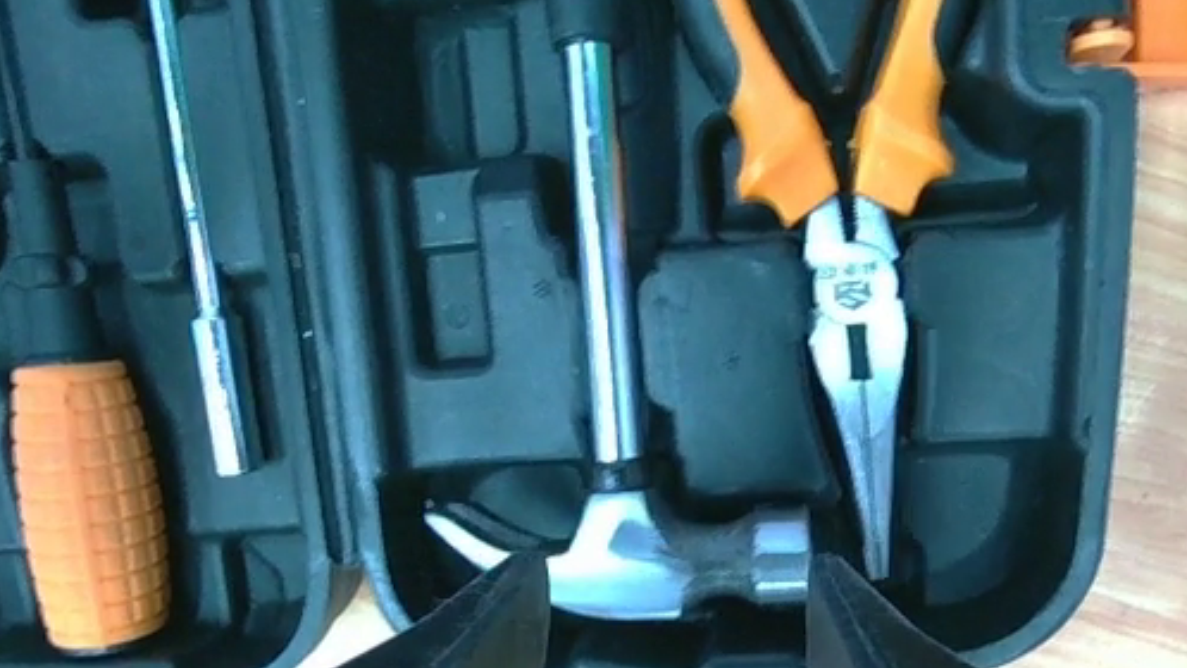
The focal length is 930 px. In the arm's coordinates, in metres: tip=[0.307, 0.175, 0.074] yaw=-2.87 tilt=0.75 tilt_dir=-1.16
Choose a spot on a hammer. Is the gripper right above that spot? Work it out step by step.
Hammer: pixel (635, 564)
Going straight down, the gripper lands at: (698, 543)
Gap right in the picture ≈ -0.011 m
Gap up in the picture ≈ -0.003 m
Picture right, in the arm's axes = (cos(yaw), sin(yaw)) = (cos(-2.87), sin(-2.87)) = (-0.963, -0.268)
Picture up, in the arm's axes = (-sin(yaw), cos(yaw)) = (0.268, -0.963)
Move = gap right × picture right + gap up × picture up = -0.011 × (-0.963, -0.268) + (-0.003) × (0.268, -0.963) = (0.010, 0.006) m
Target = tip + move = (0.307, 0.175) + (0.010, 0.006) = (0.317, 0.181) m
Distance to move = √(0.010² + 0.006²) = 0.012 m
Lined up (within 0.02 m)? 0.012 < 0.02, so yes
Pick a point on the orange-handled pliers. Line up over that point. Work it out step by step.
Orange-handled pliers: pixel (899, 151)
Going straight down, the gripper lands at: (698, 543)
Gap right in the picture ≈ 0.036 m
Gap up in the picture ≈ 0.072 m
Picture right, in the arm's axes = (cos(yaw), sin(yaw)) = (cos(-2.87), sin(-2.87)) = (-0.963, -0.268)
Picture up, in the arm's axes = (-sin(yaw), cos(yaw)) = (0.268, -0.963)
Move = gap right × picture right + gap up × picture up = 0.036 × (-0.963, -0.268) + 0.072 × (0.268, -0.963) = (-0.015, -0.079) m
Target = tip + move = (0.307, 0.175) + (-0.015, -0.079) = (0.292, 0.096) m
Distance to move = √((-0.015)² + (-0.079)²) = 0.080 m
Already lined up (within 0.02 m)? 0.080 ≥ 0.02, so no
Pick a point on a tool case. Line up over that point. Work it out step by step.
Tool case: pixel (375, 82)
Going straight down, the gripper lands at: (698, 543)
Gap right in the picture ≈ -0.066 m
Gap up in the picture ≈ 0.088 m
Picture right, in the arm's axes = (cos(yaw), sin(yaw)) = (cos(-2.87), sin(-2.87)) = (-0.963, -0.268)
Picture up, in the arm's axes = (-sin(yaw), cos(yaw)) = (0.268, -0.963)
Move = gap right × picture right + gap up × picture up = -0.066 × (-0.963, -0.268) + 0.088 × (0.268, -0.963) = (0.087, -0.067) m
Target = tip + move = (0.307, 0.175) + (0.087, -0.067) = (0.394, 0.108) m
Distance to move = √(0.087² + (-0.067)²) = 0.110 m
Already lined up (within 0.02 m)? 0.110 ≥ 0.02, so no
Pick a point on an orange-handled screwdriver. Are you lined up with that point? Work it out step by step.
Orange-handled screwdriver: pixel (84, 464)
Going straight down, the gripper lands at: (698, 543)
Gap right in the picture ≈ -0.132 m
Gap up in the picture ≈ 0.012 m
Picture right, in the arm's axes = (cos(yaw), sin(yaw)) = (cos(-2.87), sin(-2.87)) = (-0.963, -0.268)
Picture up, in the arm's axes = (-sin(yaw), cos(yaw)) = (0.268, -0.963)
Move = gap right × picture right + gap up × picture up = -0.132 × (-0.963, -0.268) + 0.012 × (0.268, -0.963) = (0.130, 0.024) m
Target = tip + move = (0.307, 0.175) + (0.130, 0.024) = (0.437, 0.199) m
Distance to move = √(0.130² + 0.024²) = 0.132 m
Lined up (within 0.02 m)? 0.132 ≥ 0.02, so no
